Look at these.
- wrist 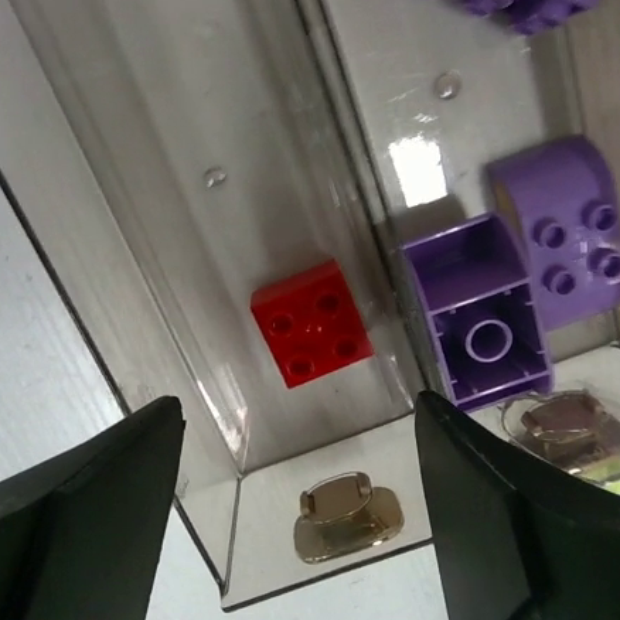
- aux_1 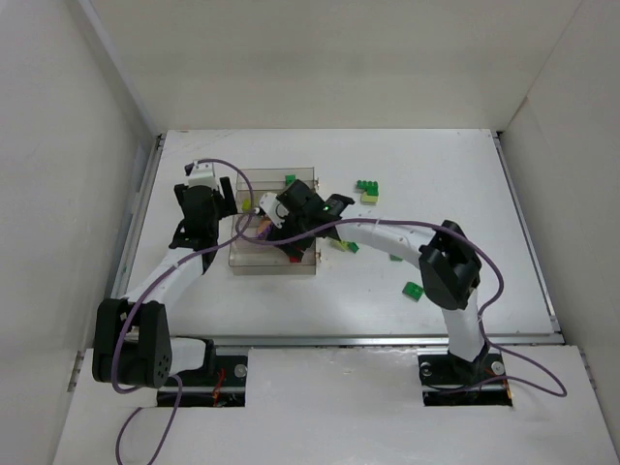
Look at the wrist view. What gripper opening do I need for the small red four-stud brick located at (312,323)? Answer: I'd estimate 1.2 inches.
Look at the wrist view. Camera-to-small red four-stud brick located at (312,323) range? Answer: It's roughly 7.2 inches from the lens.
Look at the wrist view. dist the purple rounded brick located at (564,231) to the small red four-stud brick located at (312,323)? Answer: It's about 3.3 inches.
